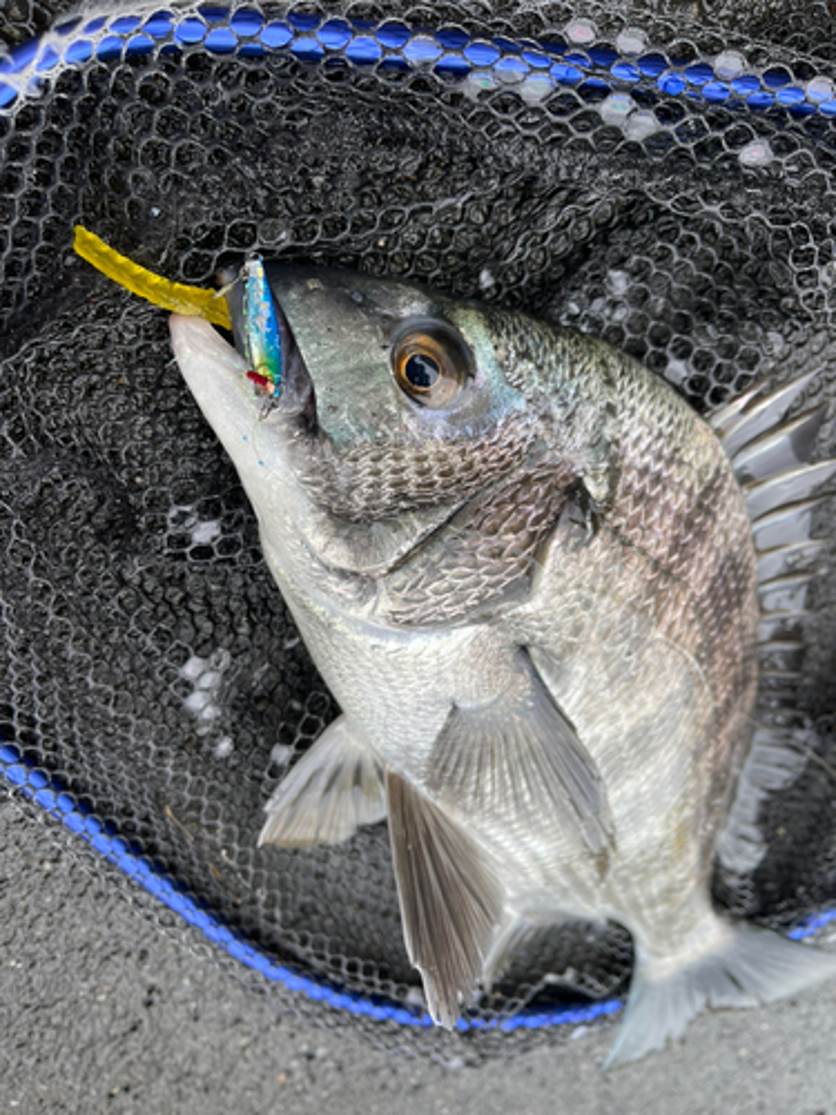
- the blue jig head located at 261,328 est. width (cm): 1.0
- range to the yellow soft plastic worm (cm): 33.6
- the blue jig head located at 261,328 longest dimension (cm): 4.3
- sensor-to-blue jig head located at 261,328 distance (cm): 31.9
